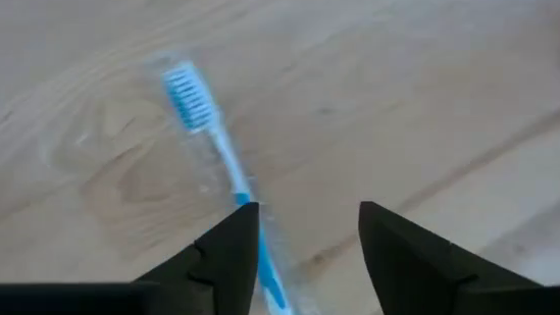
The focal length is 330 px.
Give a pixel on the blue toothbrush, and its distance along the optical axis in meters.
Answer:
[191, 98], 0.154 meters

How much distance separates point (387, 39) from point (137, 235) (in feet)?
0.52

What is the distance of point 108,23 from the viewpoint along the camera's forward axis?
14.9 cm

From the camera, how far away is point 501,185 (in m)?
0.18

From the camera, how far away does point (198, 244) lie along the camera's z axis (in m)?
0.07

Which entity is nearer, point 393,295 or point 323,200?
point 393,295

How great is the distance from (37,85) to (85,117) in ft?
0.08

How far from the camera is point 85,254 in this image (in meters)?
0.16

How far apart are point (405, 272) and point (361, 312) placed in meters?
0.12

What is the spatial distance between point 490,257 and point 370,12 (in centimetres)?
14.7

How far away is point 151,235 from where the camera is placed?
163mm

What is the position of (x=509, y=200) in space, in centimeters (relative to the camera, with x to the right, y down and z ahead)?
(12.5, 2.3, 18.0)

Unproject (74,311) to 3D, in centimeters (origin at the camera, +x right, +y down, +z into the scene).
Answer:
(-2.3, 1.7, 3.6)

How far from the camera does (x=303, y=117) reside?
0.16m

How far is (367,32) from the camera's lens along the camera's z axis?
16.2 cm

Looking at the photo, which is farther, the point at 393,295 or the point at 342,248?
the point at 342,248

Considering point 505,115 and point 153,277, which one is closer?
point 153,277

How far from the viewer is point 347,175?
6.67 inches
